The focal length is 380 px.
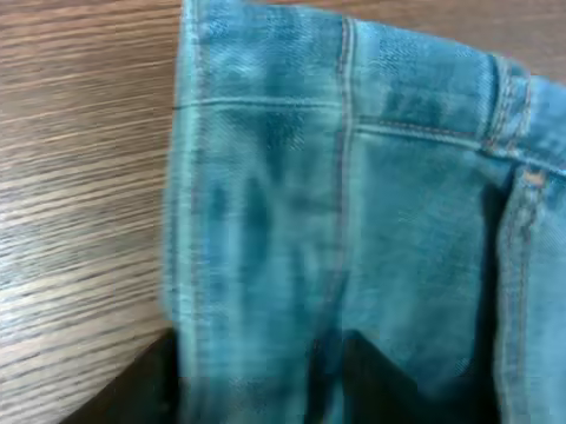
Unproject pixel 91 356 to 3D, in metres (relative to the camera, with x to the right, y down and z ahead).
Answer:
(-0.049, 0.037, 0.095)

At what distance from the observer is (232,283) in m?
0.10

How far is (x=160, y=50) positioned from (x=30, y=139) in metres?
0.04

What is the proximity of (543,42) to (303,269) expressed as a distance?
0.391ft

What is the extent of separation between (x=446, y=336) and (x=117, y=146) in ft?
0.34

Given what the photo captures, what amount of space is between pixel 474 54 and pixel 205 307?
0.353 feet

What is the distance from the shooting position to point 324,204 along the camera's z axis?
10.1 centimetres

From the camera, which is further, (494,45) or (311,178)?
(494,45)

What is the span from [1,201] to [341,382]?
9.6 cm

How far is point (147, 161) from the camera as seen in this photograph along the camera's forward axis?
100 millimetres

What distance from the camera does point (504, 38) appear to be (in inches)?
5.20

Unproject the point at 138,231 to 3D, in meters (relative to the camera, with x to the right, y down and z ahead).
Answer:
(-0.038, 0.005, 0.099)

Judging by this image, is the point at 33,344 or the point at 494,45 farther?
the point at 494,45

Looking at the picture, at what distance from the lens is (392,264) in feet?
0.35

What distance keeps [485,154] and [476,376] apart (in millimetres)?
65

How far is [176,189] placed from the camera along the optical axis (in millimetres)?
97

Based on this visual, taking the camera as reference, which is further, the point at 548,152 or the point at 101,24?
the point at 548,152

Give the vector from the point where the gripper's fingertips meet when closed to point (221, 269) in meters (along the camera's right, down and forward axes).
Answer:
(-0.011, -0.020, 0.000)

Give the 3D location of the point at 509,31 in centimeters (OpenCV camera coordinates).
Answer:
(7.7, -6.2, 13.3)

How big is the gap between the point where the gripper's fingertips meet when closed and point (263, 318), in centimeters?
0.8

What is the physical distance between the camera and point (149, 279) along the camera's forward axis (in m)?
0.10

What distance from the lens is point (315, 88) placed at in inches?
3.99

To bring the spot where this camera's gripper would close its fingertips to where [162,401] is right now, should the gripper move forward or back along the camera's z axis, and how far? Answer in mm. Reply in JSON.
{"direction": "back", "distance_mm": 20}

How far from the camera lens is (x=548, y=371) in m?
0.12

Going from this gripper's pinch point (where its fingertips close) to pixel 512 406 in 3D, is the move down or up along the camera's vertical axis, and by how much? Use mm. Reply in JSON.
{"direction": "down", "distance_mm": 23}
